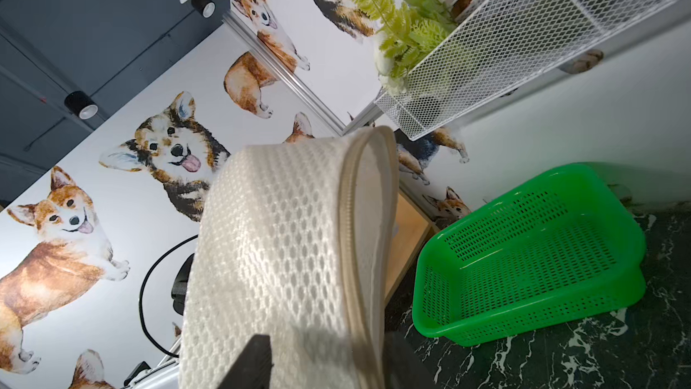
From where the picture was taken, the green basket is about 59 cm away.
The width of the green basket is 25 cm.
